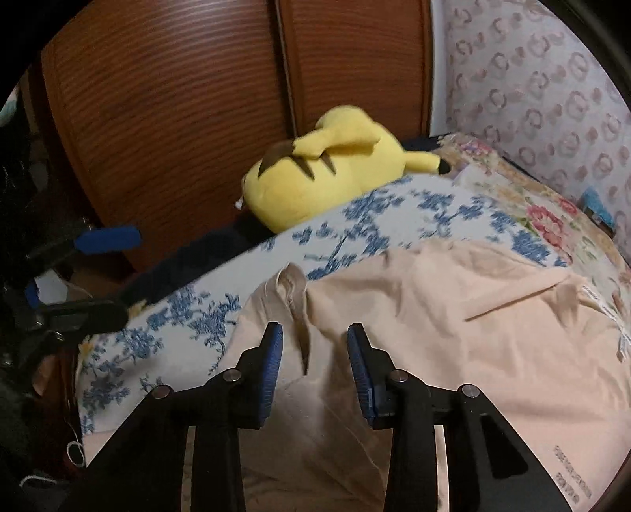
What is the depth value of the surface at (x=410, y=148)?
Roughly 85 centimetres from the viewpoint.
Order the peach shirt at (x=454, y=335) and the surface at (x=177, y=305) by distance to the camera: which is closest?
The peach shirt at (x=454, y=335) is closer to the camera.
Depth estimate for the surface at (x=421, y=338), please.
Roughly 12 centimetres from the viewpoint.
